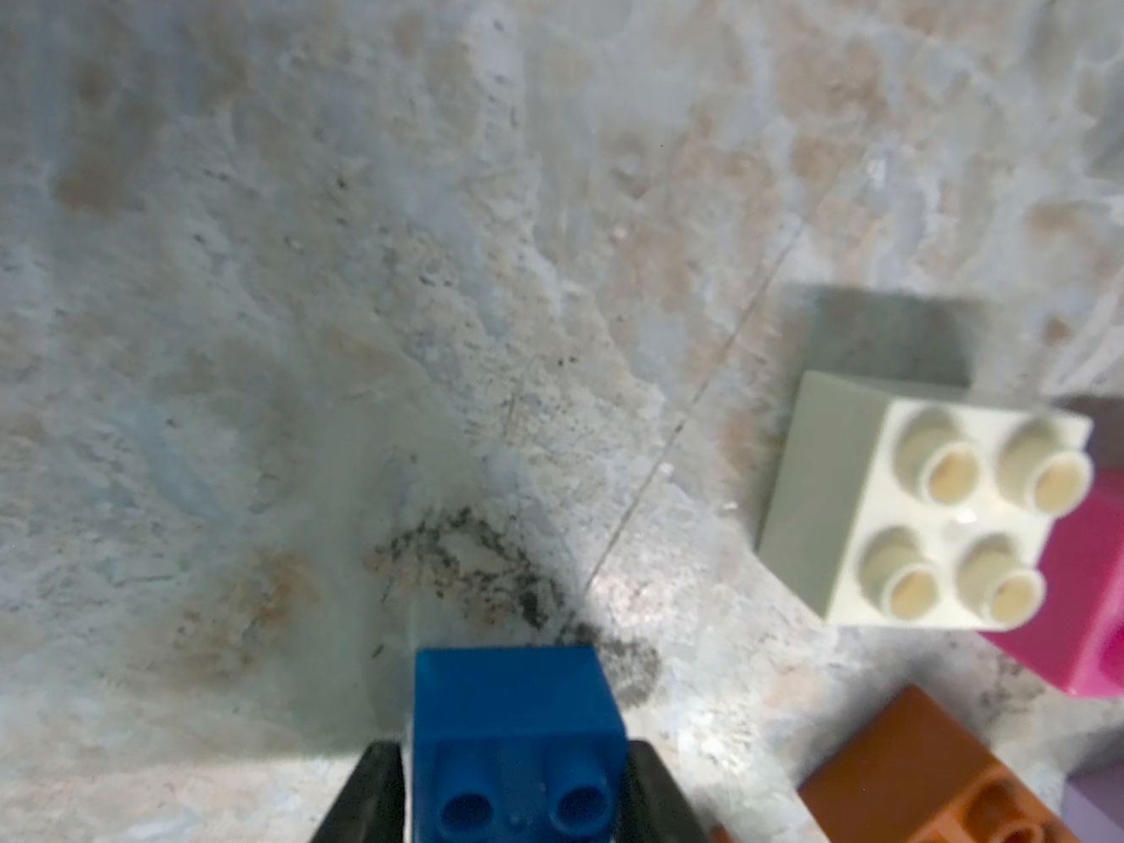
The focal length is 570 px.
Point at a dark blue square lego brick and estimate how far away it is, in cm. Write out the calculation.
Pixel: (518, 722)
Opposite edges: (412, 786), (618, 786)
Size in pixels = 618 − 412 = 206 px
Actual size ≈ 2.9 cm
Distance = focal length × actual size / size in pixels = 570 × 2.9 / 206 = 8.0 cm
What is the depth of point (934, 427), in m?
0.08
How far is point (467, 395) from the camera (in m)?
0.09
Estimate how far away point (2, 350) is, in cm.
8.1
